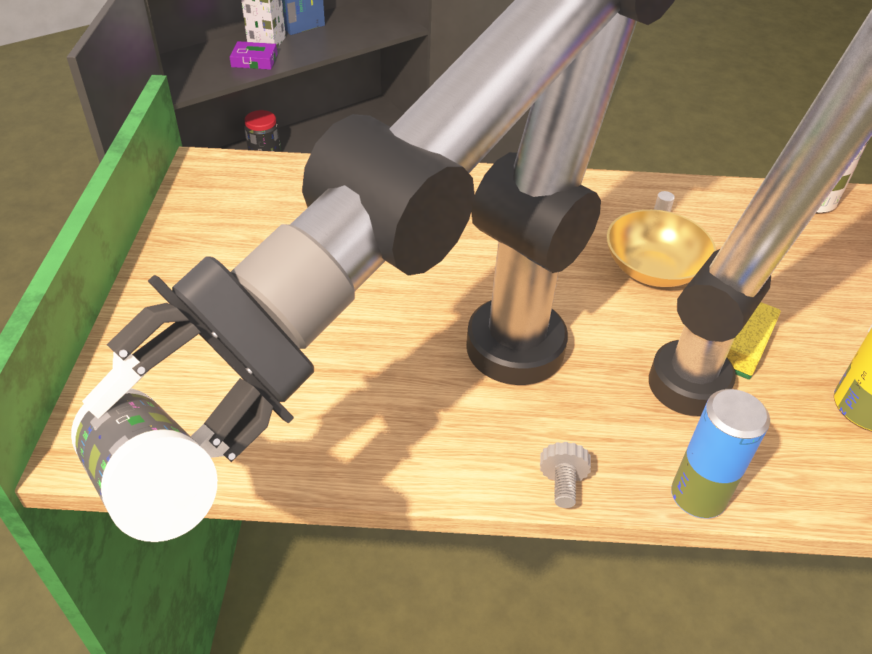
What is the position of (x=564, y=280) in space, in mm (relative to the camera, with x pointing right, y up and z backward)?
(157, 56, -995)

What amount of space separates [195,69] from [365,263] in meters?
1.460

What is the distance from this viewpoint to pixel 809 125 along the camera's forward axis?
62.1cm

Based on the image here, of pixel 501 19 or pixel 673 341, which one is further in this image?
pixel 673 341

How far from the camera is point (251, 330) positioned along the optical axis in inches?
20.75

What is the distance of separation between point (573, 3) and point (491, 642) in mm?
1240

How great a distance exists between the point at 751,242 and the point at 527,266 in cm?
20.1

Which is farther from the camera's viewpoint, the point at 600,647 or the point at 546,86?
the point at 600,647

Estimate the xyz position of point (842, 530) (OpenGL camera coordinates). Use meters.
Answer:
(0.381, -0.191, -0.764)

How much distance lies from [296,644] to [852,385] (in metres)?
1.094

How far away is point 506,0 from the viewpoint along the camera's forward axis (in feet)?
6.168

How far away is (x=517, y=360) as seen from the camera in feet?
2.801

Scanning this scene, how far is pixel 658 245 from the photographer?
103.8cm

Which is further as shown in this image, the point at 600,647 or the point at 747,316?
the point at 600,647

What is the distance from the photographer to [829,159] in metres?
0.622

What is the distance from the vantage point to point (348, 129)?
1.843 feet

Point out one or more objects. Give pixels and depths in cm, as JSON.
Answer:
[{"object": "bottle", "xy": [145, 468], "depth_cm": 43.1}, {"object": "can", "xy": [719, 453], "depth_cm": 69.4}]

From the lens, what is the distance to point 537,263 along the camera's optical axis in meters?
0.762
